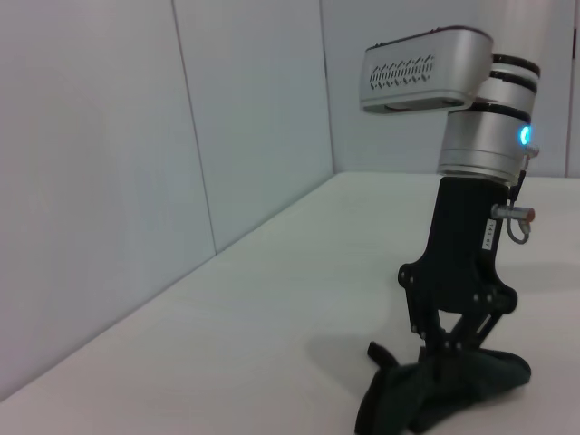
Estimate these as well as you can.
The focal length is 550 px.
**Which is at a greater distance from the camera, the surface at (178, 45) or the surface at (502, 65)?**
the surface at (178, 45)

**Check whether the distance from the camera to the rag seen at (444, 394) is below 60 centimetres.**
yes

**Which of the surface at (456, 192) and the surface at (420, 142) is at the front, depth-wise?**
the surface at (456, 192)

**Is the surface at (222, 201) located more distant from the camera compared to the surface at (143, 199)?**
yes

